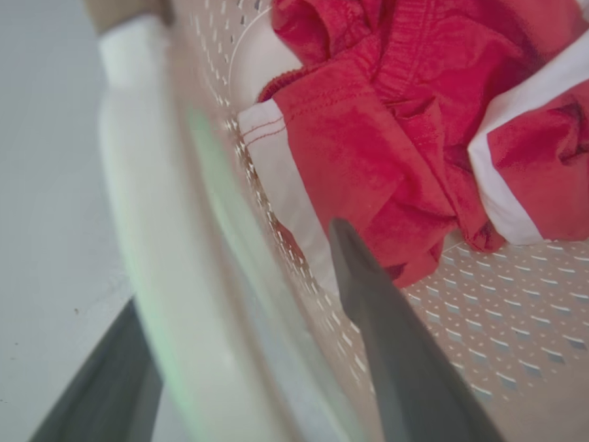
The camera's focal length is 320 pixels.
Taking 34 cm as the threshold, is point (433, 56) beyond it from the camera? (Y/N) N
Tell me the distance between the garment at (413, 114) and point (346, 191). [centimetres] 6.0 cm
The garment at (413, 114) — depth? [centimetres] 19.2 cm
